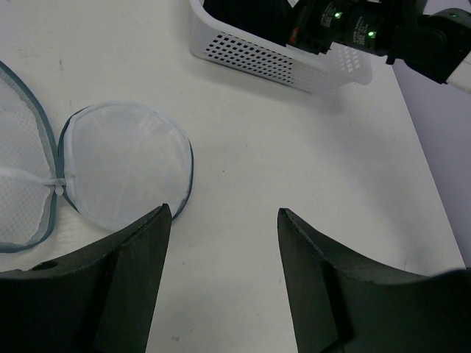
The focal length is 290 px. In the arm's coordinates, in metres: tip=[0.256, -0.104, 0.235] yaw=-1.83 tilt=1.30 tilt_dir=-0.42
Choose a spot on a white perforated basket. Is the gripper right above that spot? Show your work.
White perforated basket: at (216, 42)
Going straight down, the gripper lands at: (134, 255)
Offset right in the image ~ 0.059 m
Offset up in the image ~ 0.291 m
Image right, in the arm's axes = (cos(yaw), sin(yaw)) = (cos(-1.83), sin(-1.83)) = (-0.256, -0.967)
Image up, in the arm's axes = (-sin(yaw), cos(yaw)) = (0.967, -0.256)
Move = offset right * image right + offset up * image up = 0.059 * (-0.256, -0.967) + 0.291 * (0.967, -0.256) = (0.266, -0.132) m
Goal = tip + move = (0.256, -0.104) + (0.266, -0.132) = (0.522, -0.236) m
Length of the move = sqrt(0.266**2 + (-0.132)**2) = 0.297 m
Lined up (within 0.02 m)? 0.297 >= 0.02, so no
